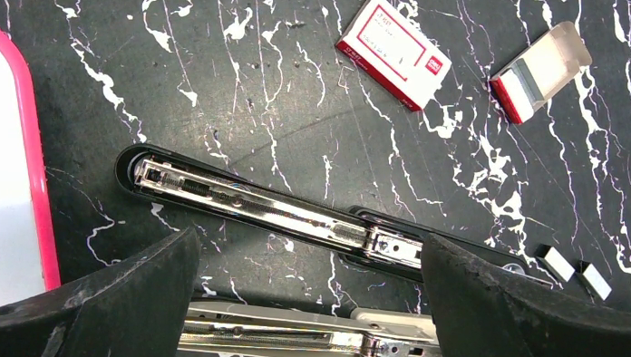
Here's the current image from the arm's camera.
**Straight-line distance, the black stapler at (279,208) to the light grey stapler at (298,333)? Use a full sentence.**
The distance from the black stapler at (279,208) to the light grey stapler at (298,333) is 7.5 cm.

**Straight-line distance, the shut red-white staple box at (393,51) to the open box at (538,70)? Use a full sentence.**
The distance from the shut red-white staple box at (393,51) to the open box at (538,70) is 11.8 cm.

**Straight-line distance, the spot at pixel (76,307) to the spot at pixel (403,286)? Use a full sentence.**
The distance from the spot at pixel (76,307) to the spot at pixel (403,286) is 22.7 cm.

